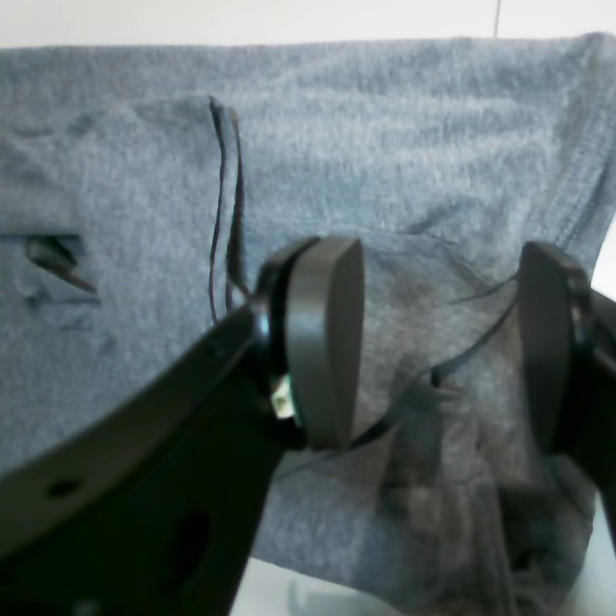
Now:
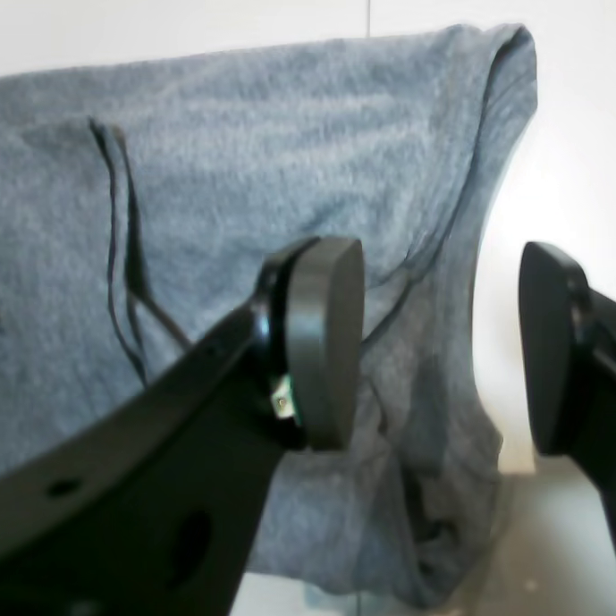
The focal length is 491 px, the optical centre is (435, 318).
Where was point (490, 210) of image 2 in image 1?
[611, 227]
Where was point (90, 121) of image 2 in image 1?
[211, 101]
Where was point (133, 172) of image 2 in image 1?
[244, 155]
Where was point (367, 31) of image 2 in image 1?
[494, 33]
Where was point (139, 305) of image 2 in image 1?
[235, 290]
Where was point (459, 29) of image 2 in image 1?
[598, 37]
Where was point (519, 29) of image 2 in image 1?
out of view
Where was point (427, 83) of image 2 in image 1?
[556, 91]
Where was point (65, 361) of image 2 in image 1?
[158, 341]
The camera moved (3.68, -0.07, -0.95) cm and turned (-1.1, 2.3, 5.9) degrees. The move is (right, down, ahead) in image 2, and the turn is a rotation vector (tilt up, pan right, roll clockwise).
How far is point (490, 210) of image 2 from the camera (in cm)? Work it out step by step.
Same point in image 1: (611, 227)
Lens distortion: small
With the camera's turn undone = (611, 227) rotated by (1.1, -2.3, -5.9) degrees = (579, 202)
Shift in x = 579 - 490 = 89 px
Pixels from centre = 579 - 435 = 144 px
Depth = (focal length * move right - pixels from centre * move ahead) / shift = (491 * 3.68 - 144 * (-0.95)) / 89 = (1806.88 - (-136.8)) / 89 = 1943.68 / 89 = 21.8 cm
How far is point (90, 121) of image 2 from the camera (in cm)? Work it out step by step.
Same point in image 1: (211, 101)
Lens distortion: small
With the camera's turn undone = (211, 101) rotated by (1.1, -2.3, -5.9) degrees = (162, 111)
Shift in x = 162 - 90 = 72 px
Pixels from centre = 162 - 435 = -273 px
Depth = (focal length * move right - pixels from centre * move ahead) / shift = (491 * 3.68 - (-273) * (-0.95)) / 72 = (1806.88 - 259.35) / 72 = 1547.53 / 72 = 21.5 cm
